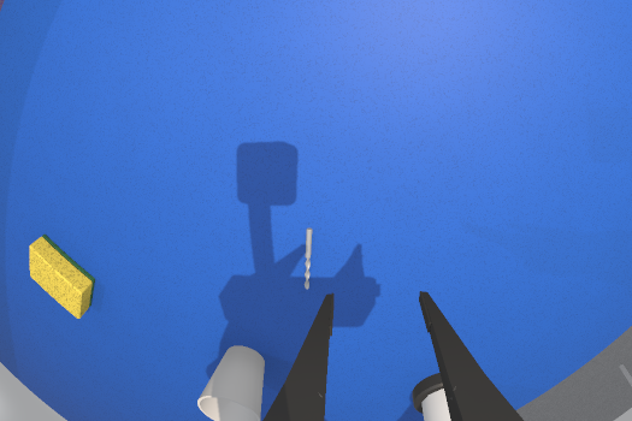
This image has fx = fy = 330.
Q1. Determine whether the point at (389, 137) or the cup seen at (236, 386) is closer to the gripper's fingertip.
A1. point at (389, 137)

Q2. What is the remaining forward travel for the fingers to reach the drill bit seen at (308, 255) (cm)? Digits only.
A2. 13.3

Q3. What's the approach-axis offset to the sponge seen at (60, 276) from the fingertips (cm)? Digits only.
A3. 11.1

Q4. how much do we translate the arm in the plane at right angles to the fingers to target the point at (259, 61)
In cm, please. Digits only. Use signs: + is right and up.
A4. -8.1, 11.0

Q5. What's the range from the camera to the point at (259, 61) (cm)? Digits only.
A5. 22.4

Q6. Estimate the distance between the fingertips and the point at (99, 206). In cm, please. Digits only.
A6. 31.5

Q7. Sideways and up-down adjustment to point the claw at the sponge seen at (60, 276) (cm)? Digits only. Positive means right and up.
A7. -36.9, -9.0

